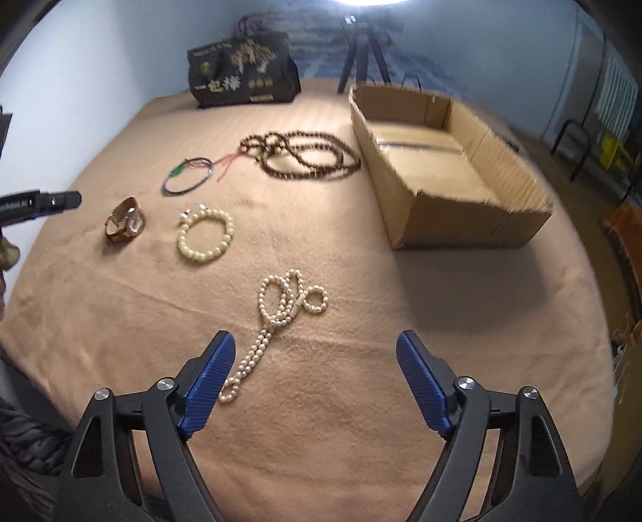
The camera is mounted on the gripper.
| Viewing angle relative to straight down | 33° |
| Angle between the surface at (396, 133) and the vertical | 89° |
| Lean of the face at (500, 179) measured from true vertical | 11° |
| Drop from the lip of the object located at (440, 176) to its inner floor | 6.2 cm |
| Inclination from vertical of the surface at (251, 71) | 15° |
